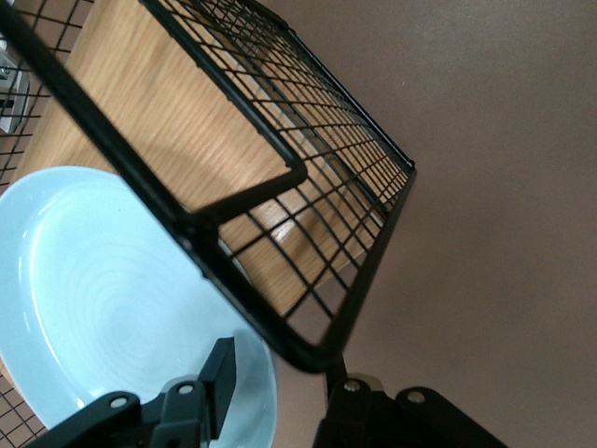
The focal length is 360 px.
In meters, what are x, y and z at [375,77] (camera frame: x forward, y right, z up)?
(0.268, 0.056, 0.111)

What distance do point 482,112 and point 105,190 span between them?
0.24 meters

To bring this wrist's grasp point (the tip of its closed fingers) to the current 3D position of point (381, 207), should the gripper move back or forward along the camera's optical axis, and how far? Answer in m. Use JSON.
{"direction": "back", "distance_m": 0.023}

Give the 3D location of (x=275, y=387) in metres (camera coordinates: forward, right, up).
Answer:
(0.149, -0.010, -0.067)

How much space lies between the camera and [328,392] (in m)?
0.12

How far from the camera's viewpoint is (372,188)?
0.16m

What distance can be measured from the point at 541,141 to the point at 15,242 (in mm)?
326

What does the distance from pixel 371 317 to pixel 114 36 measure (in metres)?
0.28

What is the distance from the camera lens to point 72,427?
9.7 centimetres

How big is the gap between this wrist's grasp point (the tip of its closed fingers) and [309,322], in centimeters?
17.9

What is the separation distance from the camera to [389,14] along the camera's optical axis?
255 mm

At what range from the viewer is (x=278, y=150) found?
0.09m

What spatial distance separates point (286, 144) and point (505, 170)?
223mm

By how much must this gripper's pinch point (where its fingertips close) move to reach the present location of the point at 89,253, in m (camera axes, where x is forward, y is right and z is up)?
(0.019, -0.097, 0.045)

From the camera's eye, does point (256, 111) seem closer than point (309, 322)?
Yes

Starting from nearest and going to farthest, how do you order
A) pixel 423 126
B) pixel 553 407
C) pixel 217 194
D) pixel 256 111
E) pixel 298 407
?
1. pixel 256 111
2. pixel 217 194
3. pixel 423 126
4. pixel 553 407
5. pixel 298 407

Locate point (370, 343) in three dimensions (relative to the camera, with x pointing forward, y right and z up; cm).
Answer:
(32.8, 6.4, -10.7)

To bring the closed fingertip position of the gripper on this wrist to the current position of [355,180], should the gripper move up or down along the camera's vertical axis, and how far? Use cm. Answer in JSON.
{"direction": "up", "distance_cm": 7.7}

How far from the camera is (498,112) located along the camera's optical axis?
247 millimetres

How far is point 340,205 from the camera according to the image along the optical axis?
136 millimetres

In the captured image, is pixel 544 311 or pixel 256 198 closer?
pixel 256 198

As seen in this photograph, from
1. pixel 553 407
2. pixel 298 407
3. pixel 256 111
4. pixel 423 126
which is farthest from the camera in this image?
pixel 298 407

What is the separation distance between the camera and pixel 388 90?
0.878ft

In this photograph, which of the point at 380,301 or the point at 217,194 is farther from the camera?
the point at 380,301

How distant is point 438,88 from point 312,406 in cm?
31.5

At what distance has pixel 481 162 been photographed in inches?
10.19

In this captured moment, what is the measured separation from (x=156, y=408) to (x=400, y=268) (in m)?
0.23
